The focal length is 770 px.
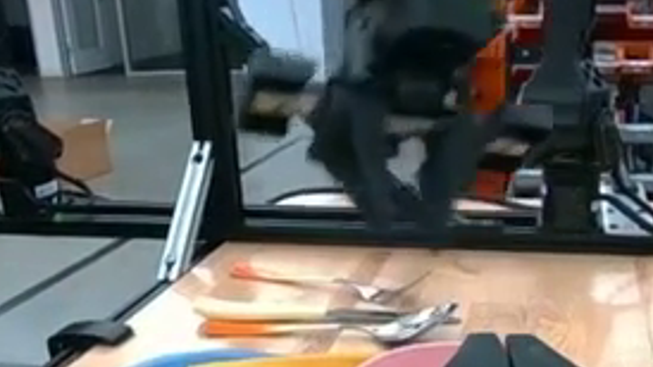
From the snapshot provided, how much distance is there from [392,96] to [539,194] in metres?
0.471

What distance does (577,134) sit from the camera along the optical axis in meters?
0.691

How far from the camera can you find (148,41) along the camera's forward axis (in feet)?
17.288

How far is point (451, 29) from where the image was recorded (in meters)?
0.397

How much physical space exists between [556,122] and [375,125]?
33.9 cm

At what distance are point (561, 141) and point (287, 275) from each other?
0.287 meters

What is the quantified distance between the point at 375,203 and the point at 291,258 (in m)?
0.385

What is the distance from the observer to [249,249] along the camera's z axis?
819 mm

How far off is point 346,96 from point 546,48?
341 millimetres

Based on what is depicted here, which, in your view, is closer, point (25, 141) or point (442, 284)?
point (442, 284)

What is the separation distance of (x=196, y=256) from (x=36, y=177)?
0.690ft

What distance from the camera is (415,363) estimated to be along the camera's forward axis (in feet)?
1.088

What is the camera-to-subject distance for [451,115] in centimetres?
43.2

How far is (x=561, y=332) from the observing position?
0.574 meters

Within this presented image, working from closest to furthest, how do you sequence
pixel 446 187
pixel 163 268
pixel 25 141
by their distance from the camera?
pixel 446 187, pixel 163 268, pixel 25 141

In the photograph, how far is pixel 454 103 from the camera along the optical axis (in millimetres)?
431

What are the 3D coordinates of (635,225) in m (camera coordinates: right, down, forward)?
(0.311, 0.041, 0.744)

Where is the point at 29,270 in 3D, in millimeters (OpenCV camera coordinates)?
(-1208, 364, 3333)

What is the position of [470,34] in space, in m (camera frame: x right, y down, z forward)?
(0.076, -0.077, 0.400)

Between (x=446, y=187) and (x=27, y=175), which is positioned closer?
(x=446, y=187)

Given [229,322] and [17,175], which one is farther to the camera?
[17,175]

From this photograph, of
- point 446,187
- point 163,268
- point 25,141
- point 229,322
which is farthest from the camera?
point 25,141

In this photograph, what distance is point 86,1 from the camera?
529.1cm
